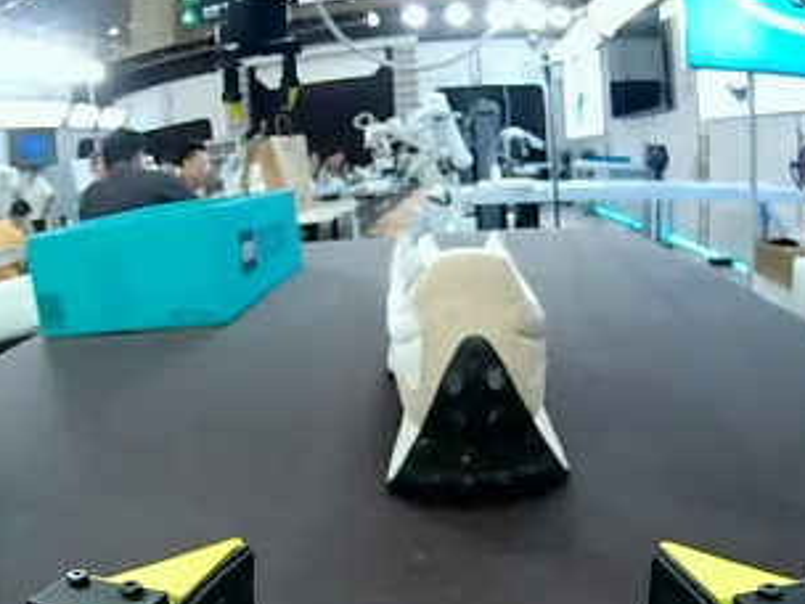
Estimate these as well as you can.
the white shoe located at 464,319 max extent (millimeters) = 117
the white shoe located at 464,319 real width (millimeters) = 78
lens-to-white shoe located at 464,319 distance (millimeters) = 254
